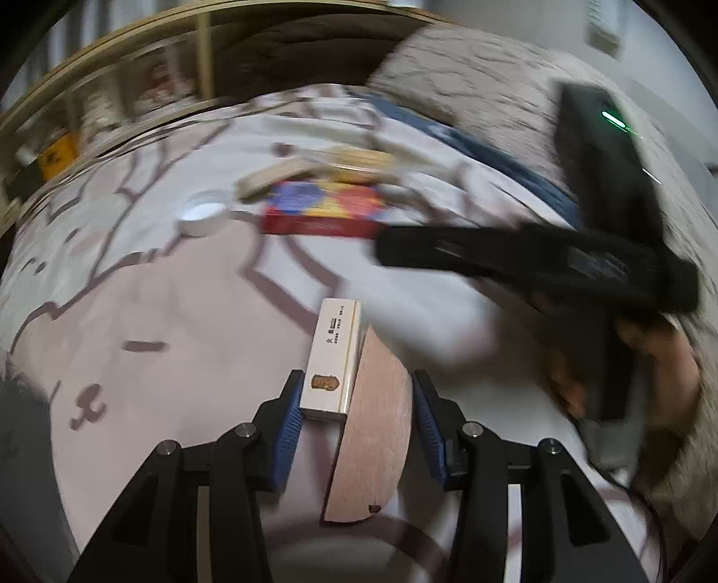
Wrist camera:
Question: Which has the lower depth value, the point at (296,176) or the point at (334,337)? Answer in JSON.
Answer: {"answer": "point at (334,337)"}

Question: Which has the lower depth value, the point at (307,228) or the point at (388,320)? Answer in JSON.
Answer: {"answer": "point at (388,320)"}

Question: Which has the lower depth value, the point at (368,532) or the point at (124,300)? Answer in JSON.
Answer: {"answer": "point at (368,532)"}

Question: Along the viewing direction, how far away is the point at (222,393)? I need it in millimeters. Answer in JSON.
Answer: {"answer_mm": 116}

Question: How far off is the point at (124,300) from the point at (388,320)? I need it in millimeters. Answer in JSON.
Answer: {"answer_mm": 181}

